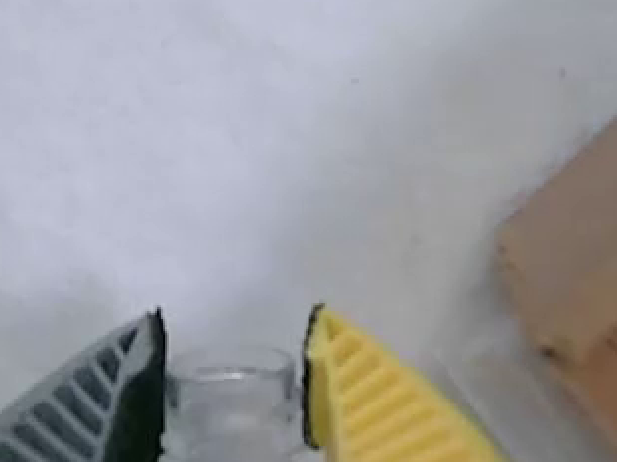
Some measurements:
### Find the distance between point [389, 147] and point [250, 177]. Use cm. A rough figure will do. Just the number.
2

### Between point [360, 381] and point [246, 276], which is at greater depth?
point [246, 276]

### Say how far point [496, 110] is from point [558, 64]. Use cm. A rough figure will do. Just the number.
1

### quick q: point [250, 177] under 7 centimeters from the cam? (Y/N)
N

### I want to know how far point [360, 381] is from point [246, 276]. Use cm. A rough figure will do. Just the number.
4

